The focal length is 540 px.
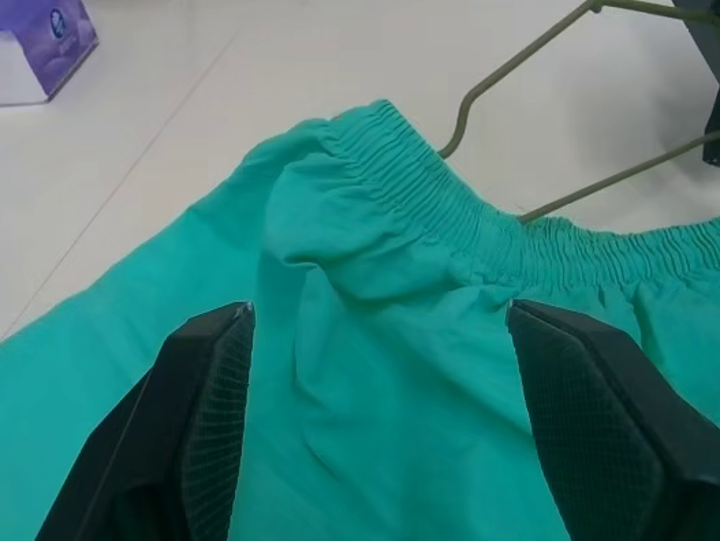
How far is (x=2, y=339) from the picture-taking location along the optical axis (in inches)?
10.21

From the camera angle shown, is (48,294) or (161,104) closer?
(48,294)

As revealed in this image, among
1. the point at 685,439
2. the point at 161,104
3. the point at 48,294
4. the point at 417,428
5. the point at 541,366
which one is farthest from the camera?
the point at 161,104

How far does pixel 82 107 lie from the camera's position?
1.432 feet

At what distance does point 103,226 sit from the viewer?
32.0cm

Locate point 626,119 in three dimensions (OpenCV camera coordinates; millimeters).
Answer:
(173, -98, 354)

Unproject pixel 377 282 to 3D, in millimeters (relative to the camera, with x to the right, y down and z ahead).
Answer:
(7, 4, 201)

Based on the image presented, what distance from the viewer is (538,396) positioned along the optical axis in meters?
0.091

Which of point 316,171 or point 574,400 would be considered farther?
point 316,171

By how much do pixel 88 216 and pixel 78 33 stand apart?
0.879 ft

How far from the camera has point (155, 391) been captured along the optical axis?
6.9 centimetres

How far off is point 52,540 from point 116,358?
189 millimetres

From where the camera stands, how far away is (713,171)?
11.95 inches

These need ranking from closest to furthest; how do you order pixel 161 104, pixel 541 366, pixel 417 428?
pixel 541 366
pixel 417 428
pixel 161 104

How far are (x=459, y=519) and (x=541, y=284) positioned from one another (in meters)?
0.098

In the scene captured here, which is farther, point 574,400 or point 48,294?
point 48,294

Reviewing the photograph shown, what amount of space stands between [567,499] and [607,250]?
17.7 centimetres

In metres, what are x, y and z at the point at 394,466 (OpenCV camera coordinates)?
(0.012, 0.066, 0.182)

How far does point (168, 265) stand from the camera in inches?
10.07

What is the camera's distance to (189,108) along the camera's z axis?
0.420 meters

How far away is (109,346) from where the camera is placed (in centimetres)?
23.4

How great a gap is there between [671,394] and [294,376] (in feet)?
0.478

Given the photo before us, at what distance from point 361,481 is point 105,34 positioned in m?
0.557
